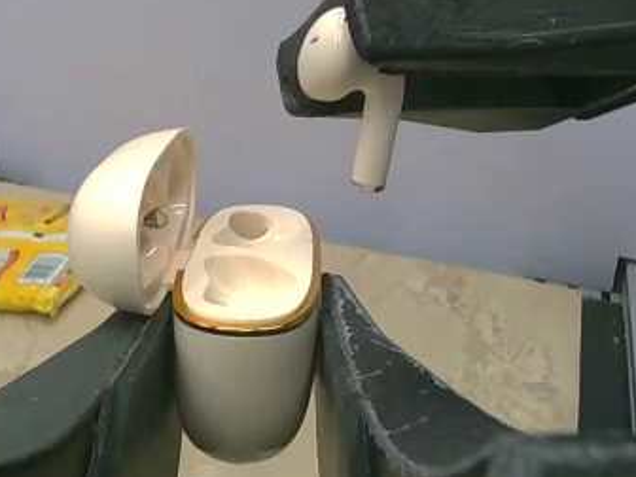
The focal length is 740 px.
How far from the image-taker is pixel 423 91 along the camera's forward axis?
14.3 cm

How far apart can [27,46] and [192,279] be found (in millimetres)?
795

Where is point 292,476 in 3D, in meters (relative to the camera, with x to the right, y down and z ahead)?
(-0.017, 0.150, 0.482)

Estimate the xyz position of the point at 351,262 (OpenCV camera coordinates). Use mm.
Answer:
(31, 21, 708)

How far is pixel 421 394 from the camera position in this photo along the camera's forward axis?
3.57 inches

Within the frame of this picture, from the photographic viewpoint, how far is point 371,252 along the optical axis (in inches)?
28.49

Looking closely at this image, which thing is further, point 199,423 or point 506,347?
point 506,347

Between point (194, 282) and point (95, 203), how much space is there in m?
0.020

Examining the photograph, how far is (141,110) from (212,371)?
731 mm

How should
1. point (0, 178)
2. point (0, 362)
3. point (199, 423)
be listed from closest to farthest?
point (199, 423) → point (0, 362) → point (0, 178)

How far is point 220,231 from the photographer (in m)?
0.128

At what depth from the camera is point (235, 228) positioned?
0.435 ft

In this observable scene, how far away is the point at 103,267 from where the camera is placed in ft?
0.348

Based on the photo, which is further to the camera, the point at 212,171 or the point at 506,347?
the point at 212,171

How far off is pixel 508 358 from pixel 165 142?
1.678ft

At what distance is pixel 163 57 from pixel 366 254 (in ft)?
0.967

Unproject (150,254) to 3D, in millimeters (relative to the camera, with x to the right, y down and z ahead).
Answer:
(-26, 2, 115)

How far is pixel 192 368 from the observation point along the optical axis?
0.110m

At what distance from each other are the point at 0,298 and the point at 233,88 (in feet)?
0.997

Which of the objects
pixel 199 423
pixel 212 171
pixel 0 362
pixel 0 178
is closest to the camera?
pixel 199 423

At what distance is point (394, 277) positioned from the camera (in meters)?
0.686

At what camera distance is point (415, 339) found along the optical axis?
0.607 meters

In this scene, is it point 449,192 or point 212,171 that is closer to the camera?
point 449,192
